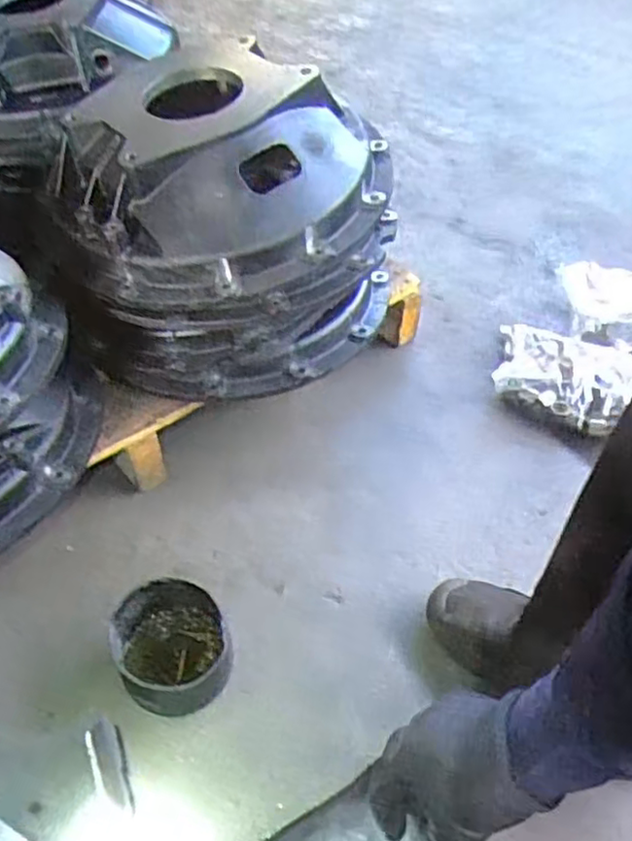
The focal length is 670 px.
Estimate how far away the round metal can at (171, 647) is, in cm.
69.8
